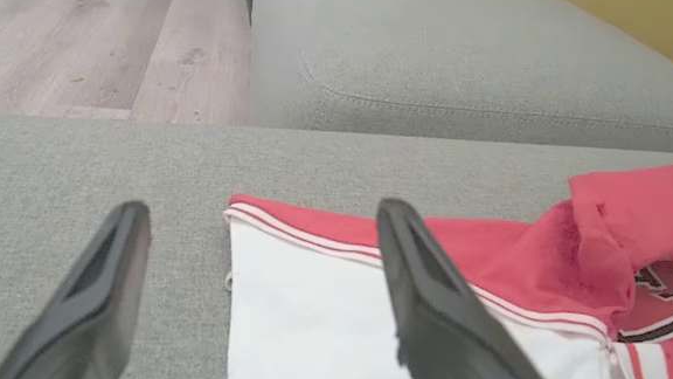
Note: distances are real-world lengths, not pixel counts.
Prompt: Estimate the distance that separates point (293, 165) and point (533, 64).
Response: Around 43 cm

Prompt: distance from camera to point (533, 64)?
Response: Around 68 cm

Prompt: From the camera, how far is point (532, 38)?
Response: Around 74 cm

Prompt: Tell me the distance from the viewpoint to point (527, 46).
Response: Around 71 cm

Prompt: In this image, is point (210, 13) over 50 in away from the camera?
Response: Yes

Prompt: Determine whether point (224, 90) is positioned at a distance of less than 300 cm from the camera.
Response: Yes

